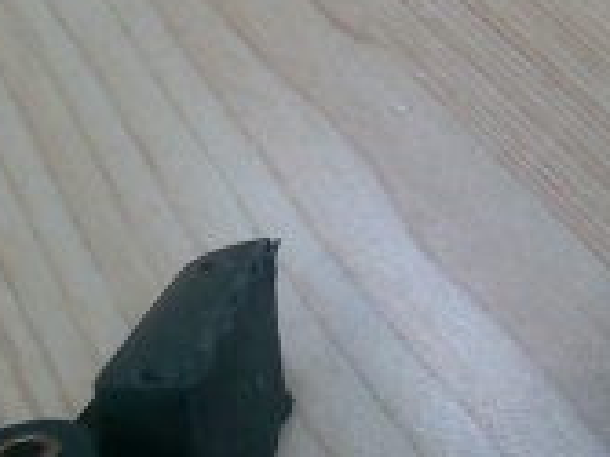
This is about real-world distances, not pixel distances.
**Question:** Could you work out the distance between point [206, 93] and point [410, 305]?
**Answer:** approx. 5 cm

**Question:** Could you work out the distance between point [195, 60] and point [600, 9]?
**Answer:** approx. 7 cm

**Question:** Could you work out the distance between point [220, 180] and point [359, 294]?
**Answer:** approx. 3 cm

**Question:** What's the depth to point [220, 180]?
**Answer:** approx. 13 cm

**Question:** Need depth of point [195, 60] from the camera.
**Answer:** approx. 15 cm

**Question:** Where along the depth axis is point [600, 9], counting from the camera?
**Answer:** approx. 14 cm

